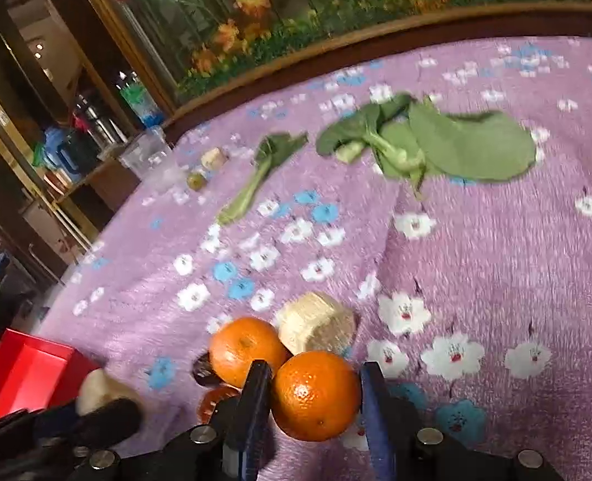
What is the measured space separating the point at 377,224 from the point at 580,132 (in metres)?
0.196

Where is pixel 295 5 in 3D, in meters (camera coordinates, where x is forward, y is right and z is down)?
(1.043, -0.013, -0.879)

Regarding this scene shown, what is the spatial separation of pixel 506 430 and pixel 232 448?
4.02 inches

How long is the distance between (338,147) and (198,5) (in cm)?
123.5

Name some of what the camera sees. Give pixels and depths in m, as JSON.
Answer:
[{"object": "orange", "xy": [315, 395], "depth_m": 0.100}]

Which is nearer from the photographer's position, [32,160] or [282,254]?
[282,254]

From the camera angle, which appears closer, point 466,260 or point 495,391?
point 495,391

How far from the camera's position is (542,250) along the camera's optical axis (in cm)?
14.4

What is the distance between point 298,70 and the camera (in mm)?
1137

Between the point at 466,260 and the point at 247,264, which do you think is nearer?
the point at 466,260

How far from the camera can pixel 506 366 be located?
11.5cm

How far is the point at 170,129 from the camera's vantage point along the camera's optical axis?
4.640 feet

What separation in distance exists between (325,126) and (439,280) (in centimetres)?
27.0

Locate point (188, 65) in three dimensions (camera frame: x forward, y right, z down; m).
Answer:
(1.297, -0.472, -0.778)

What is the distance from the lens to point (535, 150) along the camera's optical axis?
20.0cm

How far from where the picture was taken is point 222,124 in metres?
0.607

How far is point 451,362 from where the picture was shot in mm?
129

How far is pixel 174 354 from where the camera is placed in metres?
0.211
